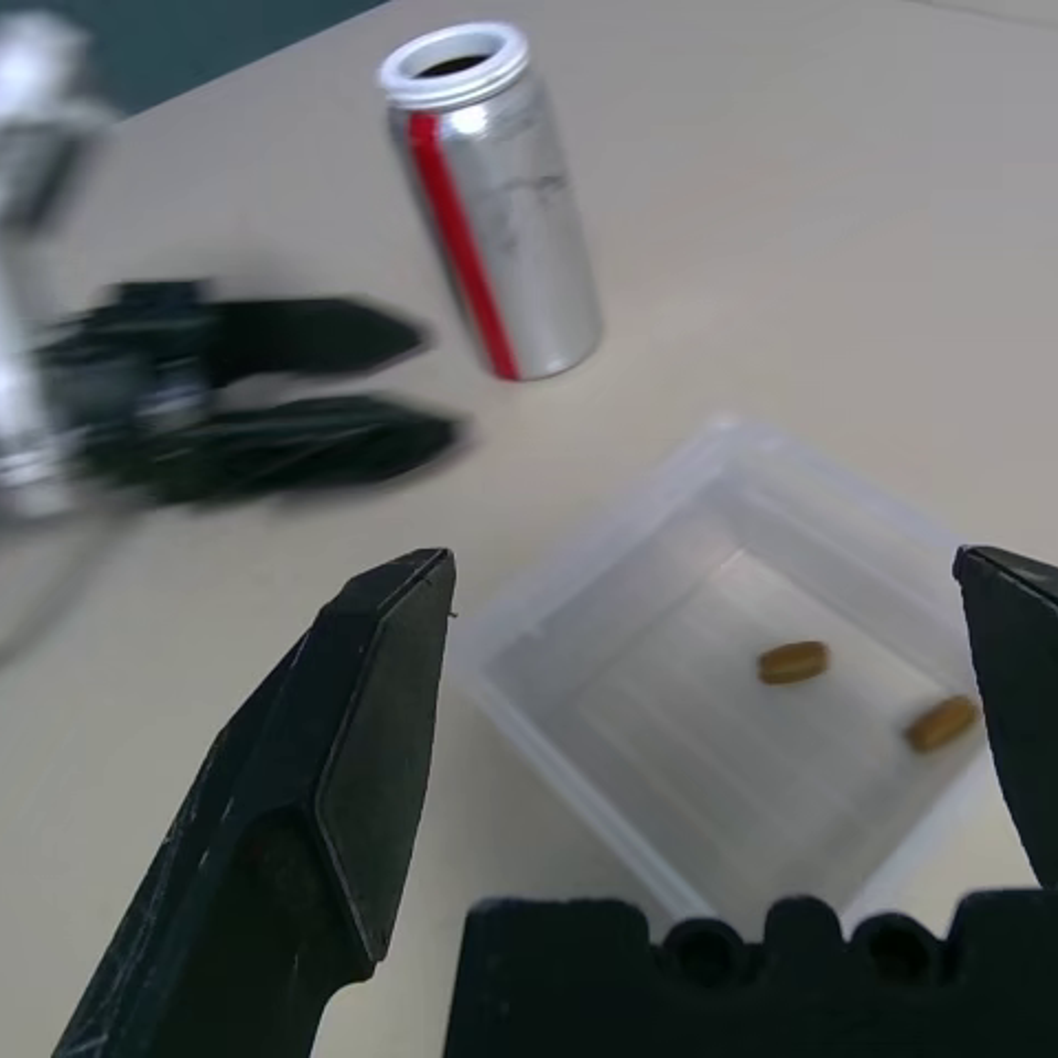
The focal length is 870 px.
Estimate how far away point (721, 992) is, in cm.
5.8
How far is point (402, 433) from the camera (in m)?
0.318
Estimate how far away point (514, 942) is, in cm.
6.2
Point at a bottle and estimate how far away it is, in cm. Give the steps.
Position in the image: (494, 206)
Edges: (426, 229), (567, 176)
Size in pixels = √((567 − 426)² + (229 − 176)²) = 151 px
Real size ≈ 5.6 cm
Depth = focal length × real size / size in pixels = 870 × 5.6 / 151 = 32.3 cm
